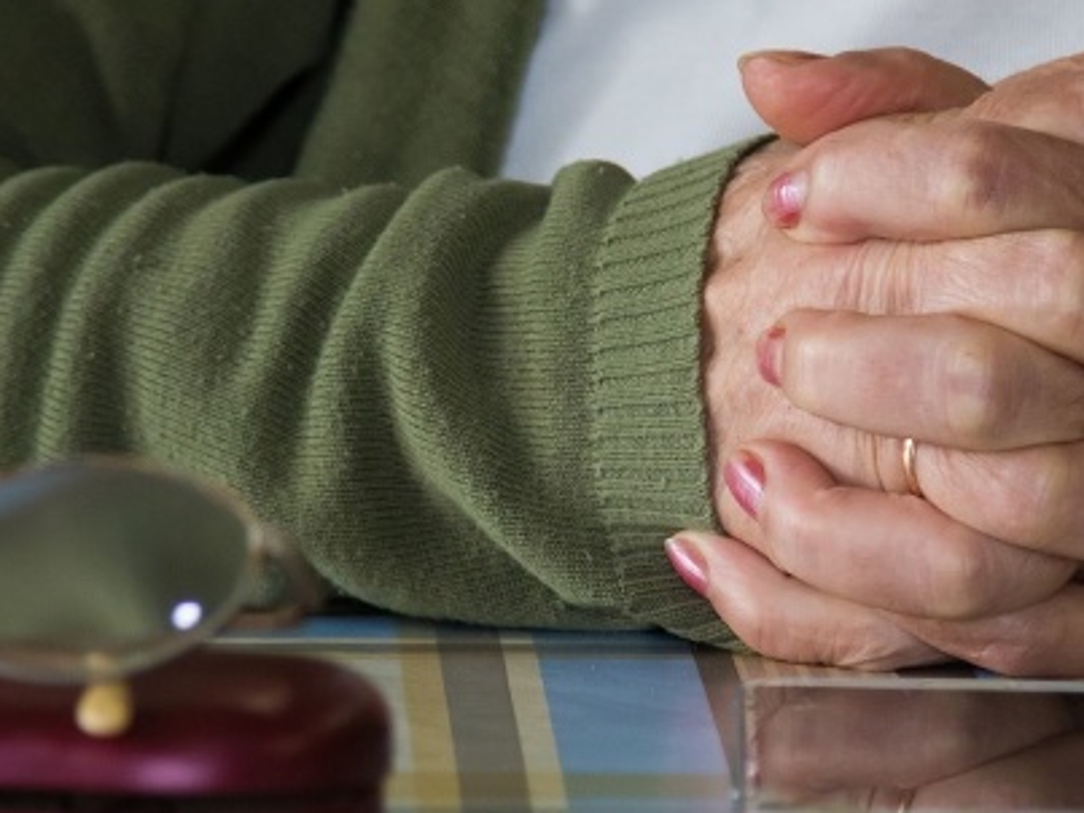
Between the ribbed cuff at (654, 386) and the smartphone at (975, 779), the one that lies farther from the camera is the ribbed cuff.
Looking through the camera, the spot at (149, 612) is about 0.58 m away.
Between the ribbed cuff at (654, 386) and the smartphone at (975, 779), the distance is 0.15 m.
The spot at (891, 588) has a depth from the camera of 0.72 m.
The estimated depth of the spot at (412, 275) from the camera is 0.77 m.
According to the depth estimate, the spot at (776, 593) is 0.73 m from the camera.
